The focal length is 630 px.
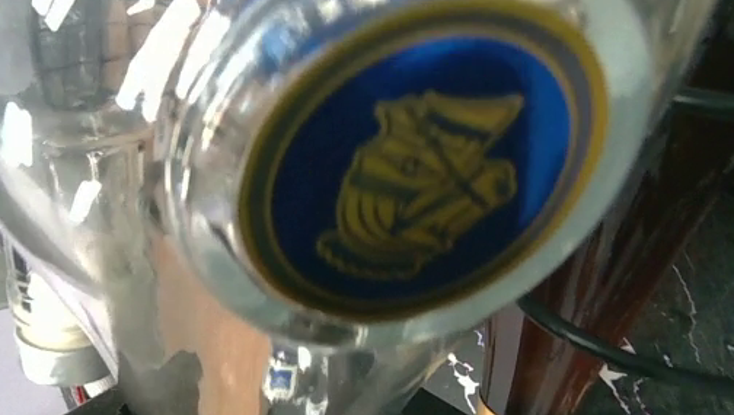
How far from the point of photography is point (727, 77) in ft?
0.523

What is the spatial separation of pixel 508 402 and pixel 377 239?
0.155m

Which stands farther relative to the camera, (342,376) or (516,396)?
(516,396)

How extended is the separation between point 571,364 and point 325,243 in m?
0.150

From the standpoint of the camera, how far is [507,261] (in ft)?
0.252

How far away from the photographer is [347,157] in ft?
0.209

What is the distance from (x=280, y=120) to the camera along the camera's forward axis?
0.060 meters

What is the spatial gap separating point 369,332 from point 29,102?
1.84 inches

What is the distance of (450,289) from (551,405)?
0.145m

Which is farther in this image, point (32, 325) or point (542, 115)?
point (32, 325)

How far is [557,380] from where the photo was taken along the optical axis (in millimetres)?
199

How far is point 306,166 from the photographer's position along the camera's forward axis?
0.063m

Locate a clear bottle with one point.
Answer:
[92,206]

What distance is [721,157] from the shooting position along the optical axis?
0.165 meters

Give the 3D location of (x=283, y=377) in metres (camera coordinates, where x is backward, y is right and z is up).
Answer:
(-0.083, -0.011, -0.023)

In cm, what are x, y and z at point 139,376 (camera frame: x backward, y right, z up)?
(-8.3, -3.2, -2.3)

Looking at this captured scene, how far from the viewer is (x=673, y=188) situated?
0.548ft

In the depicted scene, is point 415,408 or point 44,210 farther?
point 415,408
